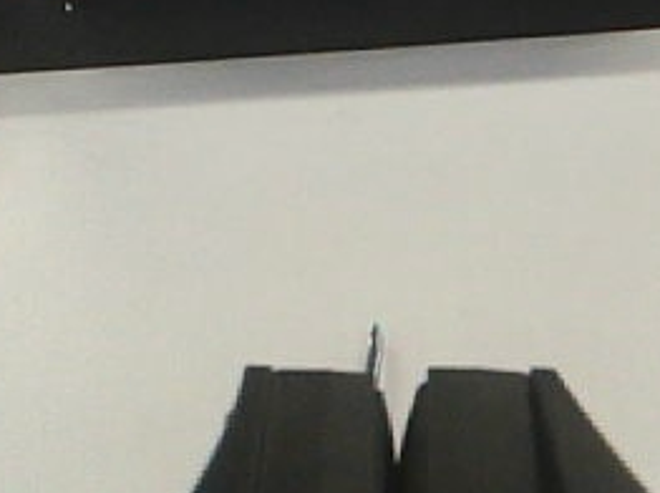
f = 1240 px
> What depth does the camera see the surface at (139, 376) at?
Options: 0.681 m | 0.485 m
0.485 m
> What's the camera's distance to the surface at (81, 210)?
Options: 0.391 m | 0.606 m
0.606 m
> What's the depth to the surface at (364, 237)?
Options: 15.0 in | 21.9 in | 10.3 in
21.9 in
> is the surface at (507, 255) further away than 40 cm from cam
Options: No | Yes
Yes
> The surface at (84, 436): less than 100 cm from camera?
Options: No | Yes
Yes
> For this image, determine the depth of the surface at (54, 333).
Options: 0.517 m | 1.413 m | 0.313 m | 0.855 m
0.517 m
